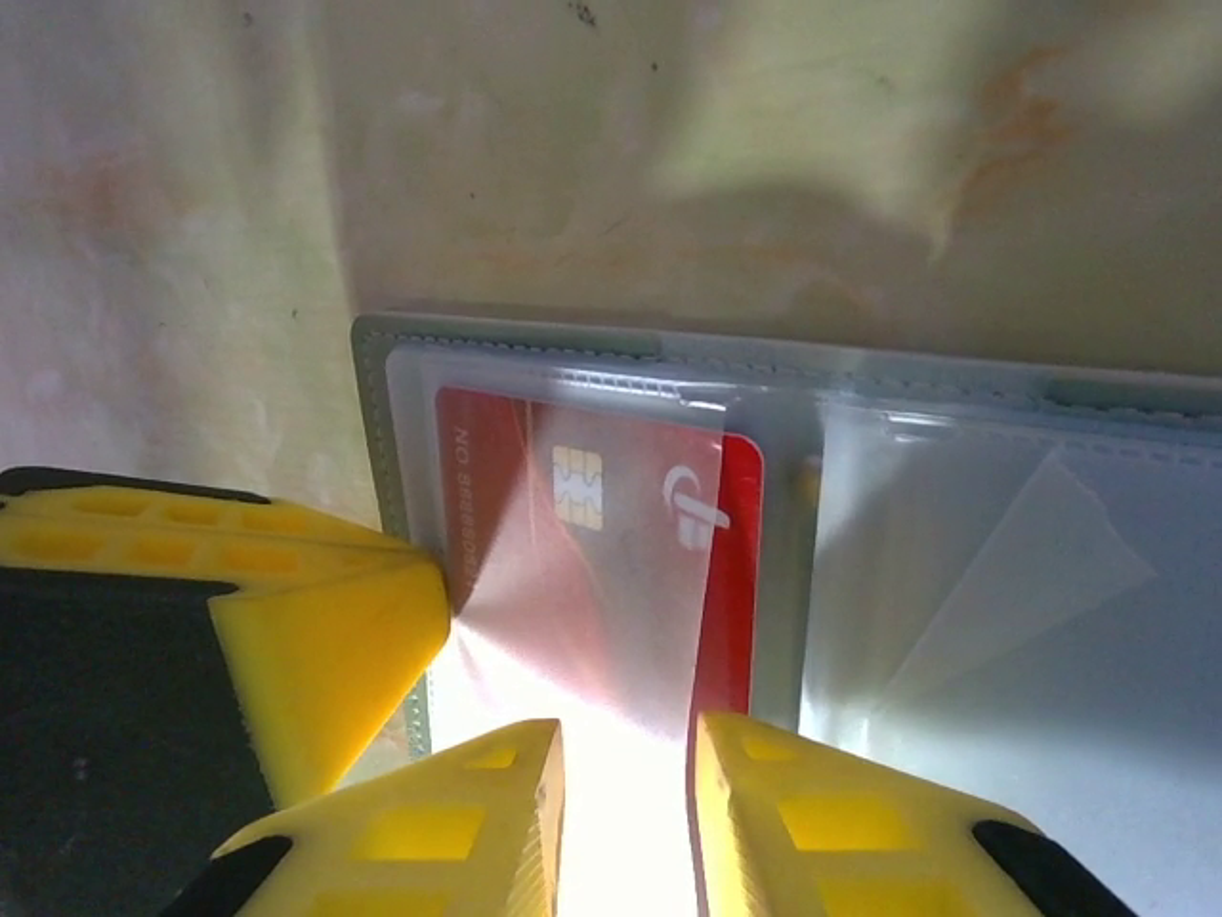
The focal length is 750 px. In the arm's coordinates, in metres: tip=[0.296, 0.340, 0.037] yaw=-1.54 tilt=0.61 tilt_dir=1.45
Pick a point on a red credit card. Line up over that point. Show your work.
Red credit card: pixel (583, 535)
Going straight down, the gripper lands at: (689, 688)
Offset right in the picture ≈ -0.017 m
Offset up in the picture ≈ 0.021 m
Picture right, in the arm's axes = (cos(yaw), sin(yaw)) = (cos(-1.54), sin(-1.54)) = (0.031, -1.000)
Picture up, in the arm's axes = (-sin(yaw), cos(yaw)) = (1.000, 0.031)
Move = offset right × picture right + offset up × picture up = -0.017 × (0.031, -1.000) + 0.021 × (1.000, 0.031) = (0.020, 0.018) m
Goal = tip + move = (0.296, 0.340) + (0.020, 0.018) = (0.316, 0.358) m
Length of the move = √(0.020² + 0.018²) = 0.027 m
Lined up already (within 0.02 m)? 0.027 ≥ 0.02, so no
